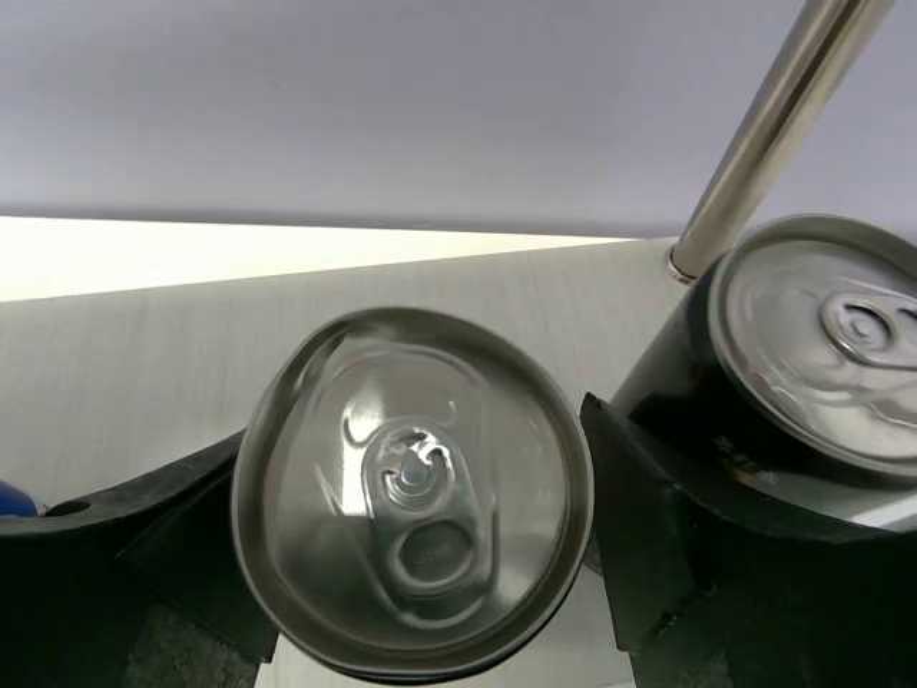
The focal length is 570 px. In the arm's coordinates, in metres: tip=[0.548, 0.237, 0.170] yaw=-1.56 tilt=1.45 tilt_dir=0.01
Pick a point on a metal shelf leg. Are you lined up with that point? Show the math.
Metal shelf leg: pixel (768, 129)
Where the gripper would land if lowered vertically: (453, 508)
Offset right in the image ≈ 0.121 m
Offset up in the image ≈ 0.123 m
Image right, in the arm's axes = (cos(yaw), sin(yaw)) = (cos(-1.56), sin(-1.56)) = (0.011, -1.000)
Image up, in the arm's axes = (-sin(yaw), cos(yaw)) = (1.000, 0.011)
Move = offset right × image right + offset up × image up = 0.121 × (0.011, -1.000) + 0.123 × (1.000, 0.011) = (0.124, -0.120) m
Target = tip + move = (0.548, 0.237) + (0.124, -0.120) = (0.672, 0.117) m
Distance to move = √(0.124² + (-0.120)²) = 0.173 m
Lined up (within 0.02 m)? 0.173 ≥ 0.02, so no
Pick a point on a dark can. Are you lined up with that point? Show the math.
Dark can: pixel (413, 486)
Where the gripper would land if lowered vertically: (453, 508)
Offset right in the image ≈ -0.004 m
Offset up in the image ≈ -0.037 m (as if seen from straight overhead; perspective puts the point's pixel above the landing spot)
Image right, in the arm's axes = (cos(yaw), sin(yaw)) = (cos(-1.56), sin(-1.56)) = (0.011, -1.000)
Image up, in the arm's axes = (-sin(yaw), cos(yaw)) = (1.000, 0.011)
Move = offset right × image right + offset up × image up = -0.004 × (0.011, -1.000) + (-0.037) × (1.000, 0.011) = (-0.037, 0.004) m
Target = tip + move = (0.548, 0.237) + (-0.037, 0.004) = (0.511, 0.241) m
Distance to move = √((-0.037)² + 0.004²) = 0.037 m
Lined up (within 0.02 m)? 0.037 ≥ 0.02, so no
